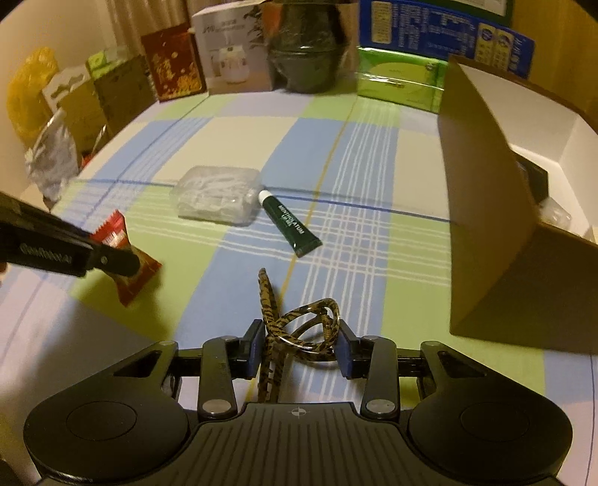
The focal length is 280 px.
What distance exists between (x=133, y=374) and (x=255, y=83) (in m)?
0.515

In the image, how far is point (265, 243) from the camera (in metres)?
0.240

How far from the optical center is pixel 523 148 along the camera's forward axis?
31.2cm

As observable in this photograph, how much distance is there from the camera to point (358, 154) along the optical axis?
0.308 m

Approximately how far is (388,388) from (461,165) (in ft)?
0.765

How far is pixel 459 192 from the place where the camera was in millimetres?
217

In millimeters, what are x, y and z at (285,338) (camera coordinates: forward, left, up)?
(132, 6, -38)

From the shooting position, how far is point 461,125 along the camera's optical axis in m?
0.217

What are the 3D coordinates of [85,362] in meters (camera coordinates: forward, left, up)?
(0.175, 0.180, -0.087)

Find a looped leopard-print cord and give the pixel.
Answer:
(270,299)

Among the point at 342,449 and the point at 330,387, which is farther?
the point at 330,387

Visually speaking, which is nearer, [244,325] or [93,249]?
[93,249]

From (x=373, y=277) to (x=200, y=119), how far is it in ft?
1.254

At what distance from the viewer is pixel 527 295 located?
11.4cm

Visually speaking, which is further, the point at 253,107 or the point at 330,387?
the point at 253,107

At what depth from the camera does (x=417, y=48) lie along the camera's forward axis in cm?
30.5

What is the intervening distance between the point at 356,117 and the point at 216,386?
0.399 m

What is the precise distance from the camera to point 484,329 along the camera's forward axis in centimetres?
15.6
